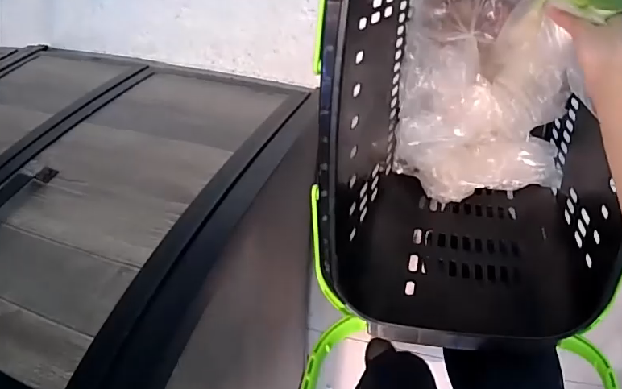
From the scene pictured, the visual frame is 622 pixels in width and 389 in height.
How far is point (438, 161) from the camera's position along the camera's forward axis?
0.72 metres

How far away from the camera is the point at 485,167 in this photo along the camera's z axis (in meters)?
0.70

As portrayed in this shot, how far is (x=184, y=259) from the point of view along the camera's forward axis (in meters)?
0.51

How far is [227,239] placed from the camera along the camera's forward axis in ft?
1.86

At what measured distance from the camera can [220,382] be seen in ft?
1.87

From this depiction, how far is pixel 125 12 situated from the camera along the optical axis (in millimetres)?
975

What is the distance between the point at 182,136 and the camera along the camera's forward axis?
70.6 centimetres

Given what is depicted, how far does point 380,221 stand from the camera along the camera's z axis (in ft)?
2.27

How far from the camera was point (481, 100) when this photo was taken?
0.69 metres
